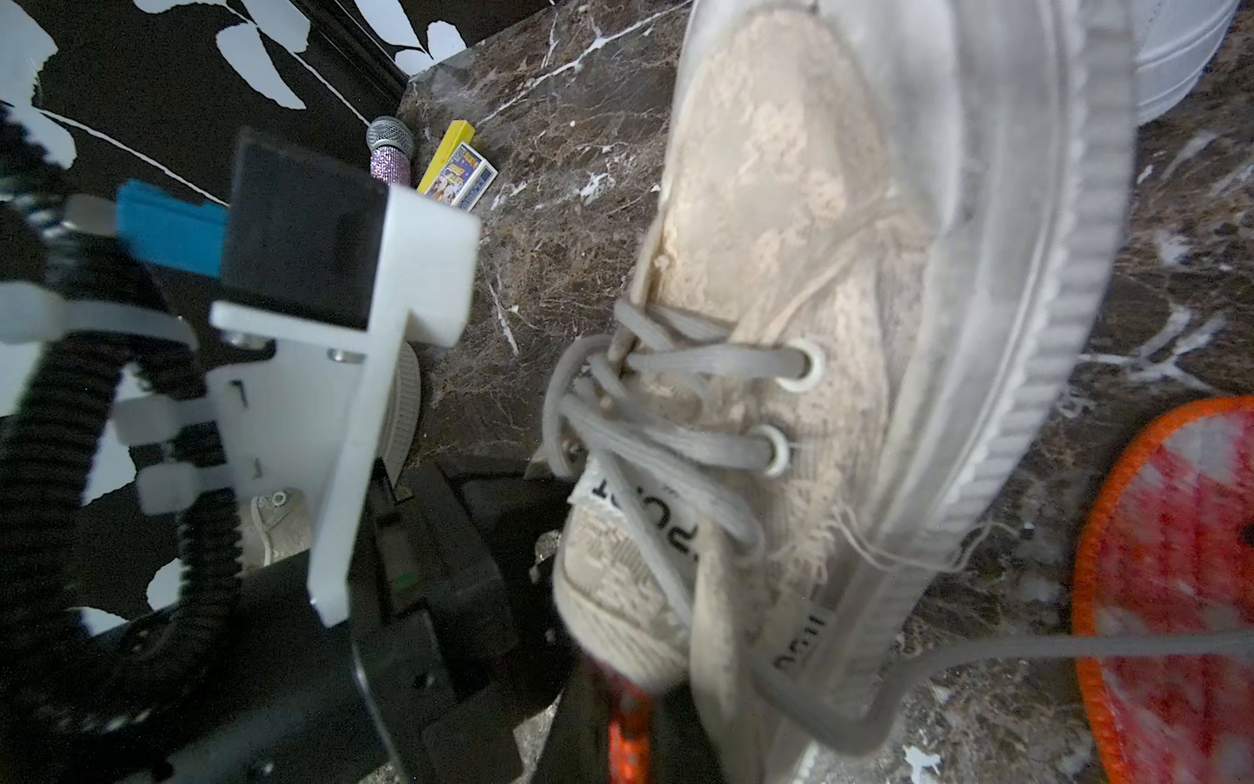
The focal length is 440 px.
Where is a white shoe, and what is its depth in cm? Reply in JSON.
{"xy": [807, 409], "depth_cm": 7.4}
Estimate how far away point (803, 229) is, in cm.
7.9
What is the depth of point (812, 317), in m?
0.074
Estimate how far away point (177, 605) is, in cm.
9.8
